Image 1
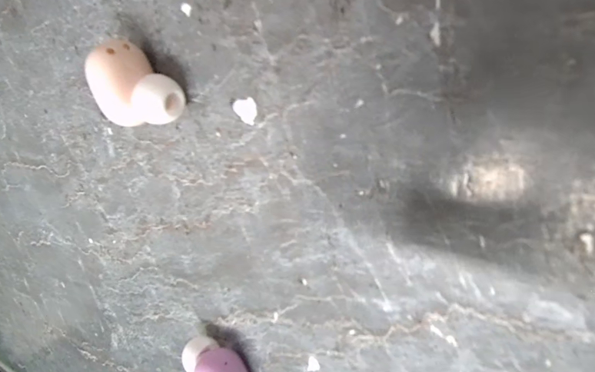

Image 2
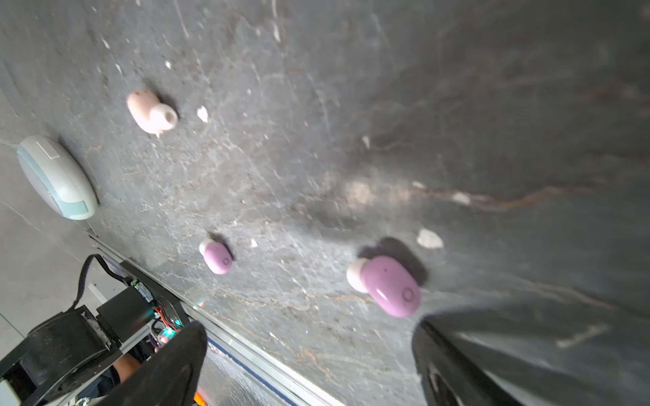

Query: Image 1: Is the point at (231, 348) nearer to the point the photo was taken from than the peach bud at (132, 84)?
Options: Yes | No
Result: No
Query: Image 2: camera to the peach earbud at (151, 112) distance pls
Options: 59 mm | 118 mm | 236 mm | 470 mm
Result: 118 mm
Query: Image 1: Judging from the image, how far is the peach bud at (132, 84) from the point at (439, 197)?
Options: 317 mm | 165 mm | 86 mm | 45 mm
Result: 86 mm
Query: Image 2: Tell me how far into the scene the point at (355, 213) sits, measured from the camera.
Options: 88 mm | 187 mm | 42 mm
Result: 88 mm
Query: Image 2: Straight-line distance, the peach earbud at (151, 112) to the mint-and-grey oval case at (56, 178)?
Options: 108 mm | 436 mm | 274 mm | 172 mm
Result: 274 mm
